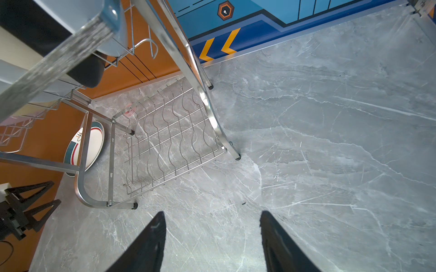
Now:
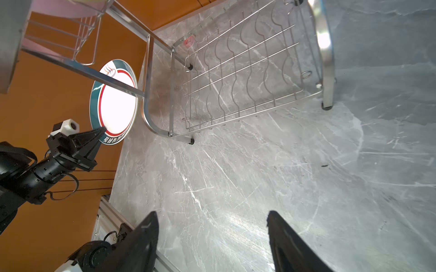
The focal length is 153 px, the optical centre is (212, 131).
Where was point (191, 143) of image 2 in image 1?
[134, 207]
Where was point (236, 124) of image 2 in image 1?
[176, 180]
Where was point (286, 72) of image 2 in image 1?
[208, 135]
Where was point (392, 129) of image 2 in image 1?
[274, 168]
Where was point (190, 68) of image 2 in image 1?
[132, 133]
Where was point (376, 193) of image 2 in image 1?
[276, 216]
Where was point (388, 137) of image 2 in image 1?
[273, 174]
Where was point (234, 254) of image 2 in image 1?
out of view
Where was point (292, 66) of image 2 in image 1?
[212, 130]
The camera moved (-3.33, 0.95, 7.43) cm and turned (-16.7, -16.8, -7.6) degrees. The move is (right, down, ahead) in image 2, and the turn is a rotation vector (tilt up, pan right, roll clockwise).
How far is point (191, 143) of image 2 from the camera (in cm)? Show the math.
Same point in image 1: (134, 207)
Lens distortion: small, but non-square pixels can throw off triangulation
Depth by eye: about 42.0 cm
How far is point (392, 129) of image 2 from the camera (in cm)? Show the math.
Same point in image 1: (274, 168)
Lens distortion: small
Corrected for the turn = (274, 168) rotated by (16.7, 16.8, 7.6) degrees = (328, 137)
Parallax in x = 328 - 392 = -64 px
Pixels from centre = 328 - 212 = 116 px
Depth = (focal length * move right - pixels from centre * move ahead) / parallax = (153 * (-3.33) - 116 * 7.43) / (-64) = (-509.49 - 861.88) / (-64) = -1371.37 / (-64) = 21.4 cm
